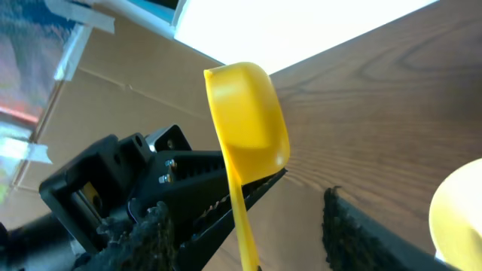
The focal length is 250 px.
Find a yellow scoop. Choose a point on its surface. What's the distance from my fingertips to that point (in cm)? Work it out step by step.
Where the fingertips would meet: at (238, 223), depth ≈ 9.5 cm
Yellow scoop: at (250, 126), depth ≈ 10.6 cm
Ahead = object depth - fingertip depth = 10.6 - 9.5 = 1.1 cm
Right of the fingertips ≈ 0.5 cm
Down from the fingertips ≈ -3.8 cm
Total distance = √(ahead² + right² + down²) = √(1.1² + 0.5² + (-3.8)²) = 4.0 cm
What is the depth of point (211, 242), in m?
0.124
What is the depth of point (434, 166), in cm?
31.5
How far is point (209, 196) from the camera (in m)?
0.124
